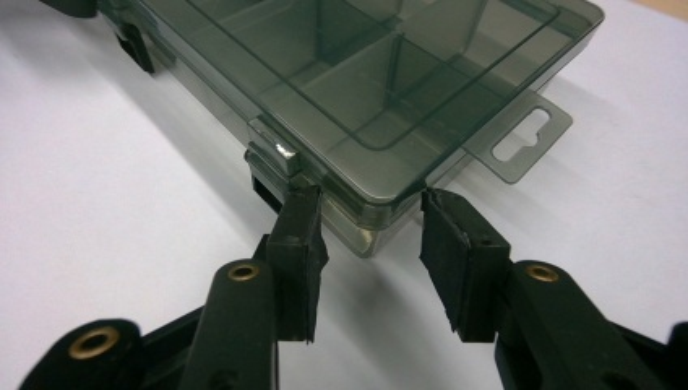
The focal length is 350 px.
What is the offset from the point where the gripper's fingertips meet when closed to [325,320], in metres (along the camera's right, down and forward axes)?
(-0.015, 0.037, 0.008)

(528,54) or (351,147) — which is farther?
(528,54)

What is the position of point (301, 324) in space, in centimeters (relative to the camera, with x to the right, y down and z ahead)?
(-0.8, 2.5, 6.9)

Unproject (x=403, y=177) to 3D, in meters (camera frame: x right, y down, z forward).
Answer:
(0.017, -0.005, 0.098)

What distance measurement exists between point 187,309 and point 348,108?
8.7 centimetres

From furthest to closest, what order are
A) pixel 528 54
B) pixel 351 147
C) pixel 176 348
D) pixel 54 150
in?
pixel 54 150 > pixel 528 54 > pixel 351 147 > pixel 176 348

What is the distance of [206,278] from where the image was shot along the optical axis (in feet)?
0.415

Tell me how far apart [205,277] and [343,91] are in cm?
8.1

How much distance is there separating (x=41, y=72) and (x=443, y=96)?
0.652 ft

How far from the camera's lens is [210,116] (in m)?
0.167

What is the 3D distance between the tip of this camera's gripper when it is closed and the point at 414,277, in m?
0.034

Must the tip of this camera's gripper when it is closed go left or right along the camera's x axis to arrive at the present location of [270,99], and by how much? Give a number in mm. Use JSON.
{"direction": "left", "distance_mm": 32}

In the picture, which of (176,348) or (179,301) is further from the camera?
(179,301)

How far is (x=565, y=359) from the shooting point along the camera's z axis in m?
0.047

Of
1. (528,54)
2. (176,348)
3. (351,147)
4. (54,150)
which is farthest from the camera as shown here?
(54,150)

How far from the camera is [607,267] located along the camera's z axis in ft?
0.440

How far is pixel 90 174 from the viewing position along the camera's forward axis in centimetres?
14.8

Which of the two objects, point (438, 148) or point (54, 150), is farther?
point (54, 150)

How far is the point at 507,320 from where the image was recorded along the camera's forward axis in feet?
0.220

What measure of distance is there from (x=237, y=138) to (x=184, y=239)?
0.050 m

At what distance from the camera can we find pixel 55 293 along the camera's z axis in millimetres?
122

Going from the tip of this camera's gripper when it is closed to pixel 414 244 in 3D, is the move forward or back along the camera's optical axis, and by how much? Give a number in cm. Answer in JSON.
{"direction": "forward", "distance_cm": 2.4}

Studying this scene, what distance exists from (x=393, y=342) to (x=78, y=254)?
119 millimetres

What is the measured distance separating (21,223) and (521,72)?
196mm

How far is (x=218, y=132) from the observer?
162mm

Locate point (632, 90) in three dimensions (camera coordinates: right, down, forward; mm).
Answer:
(153, -55, 185)

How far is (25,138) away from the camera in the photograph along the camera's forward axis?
156 millimetres
